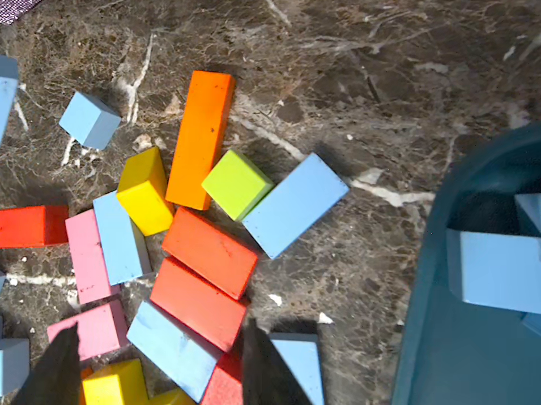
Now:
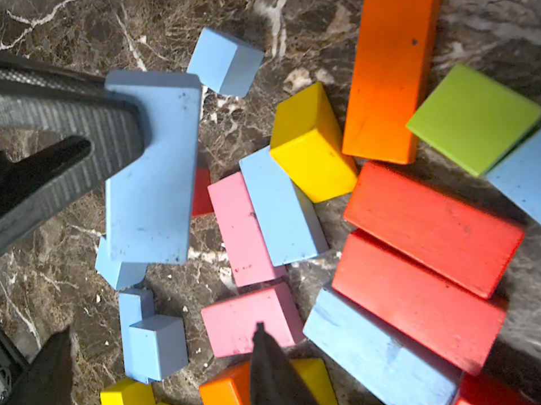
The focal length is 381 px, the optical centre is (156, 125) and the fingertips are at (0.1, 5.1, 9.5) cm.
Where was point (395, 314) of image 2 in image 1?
[187, 315]
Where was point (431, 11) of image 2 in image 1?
[223, 112]
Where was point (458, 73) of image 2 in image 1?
[230, 153]
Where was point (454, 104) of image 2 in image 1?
[226, 173]
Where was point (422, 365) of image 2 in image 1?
[199, 350]
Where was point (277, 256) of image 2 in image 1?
[113, 277]
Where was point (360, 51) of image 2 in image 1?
[182, 129]
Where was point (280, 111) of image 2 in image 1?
[128, 164]
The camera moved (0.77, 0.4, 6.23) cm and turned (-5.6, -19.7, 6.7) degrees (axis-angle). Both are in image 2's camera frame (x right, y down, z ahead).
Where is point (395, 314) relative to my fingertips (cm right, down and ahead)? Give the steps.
Match in image 1: (187, 315)
Lens distortion: small
With the camera's turn undone = (187, 315) rotated by (5.6, 19.7, -6.7) degrees = (346, 274)
Parallax in x = 346 - 395 = -49 px
Pixels from centre = 346 - 156 = 190 px
Depth = (focal length * move right - pixels from centre * move ahead) / parallax = (381 * 0.77 - 190 * 6.23) / (-49) = (293.37 - 1183.7) / (-49) = -890.33 / (-49) = 18.2 cm
Right of the camera: about 11.5 cm
Down from the camera: about 8.4 cm
From the fingertips = (right, down, depth) - fingertips = (11.5, 8.4, 18.2) - (0.1, 5.1, 9.5) = (11.4, 3.3, 8.7) cm
Between the fingers? no
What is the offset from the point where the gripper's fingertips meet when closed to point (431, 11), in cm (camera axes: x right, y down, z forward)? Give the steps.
Match in image 1: (223, 112)
Lens distortion: small
With the camera's turn undone = (223, 112) rotated by (5.6, 19.7, -6.7) degrees = (370, 53)
Parallax in x = 370 - 431 = -61 px
Pixels from centre = 370 - 156 = 214 px
Depth = (focal length * move right - pixels from centre * move ahead) / parallax = (381 * 0.77 - 214 * 6.23) / (-61) = (293.37 - 1333.22) / (-61) = -1039.85 / (-61) = 17.0 cm
Right of the camera: about 12.3 cm
Down from the camera: about -4.8 cm
From the fingertips = (right, down, depth) - fingertips = (12.3, -4.8, 17.0) - (0.1, 5.1, 9.5) = (12.2, -9.9, 7.5) cm
Between the fingers? no
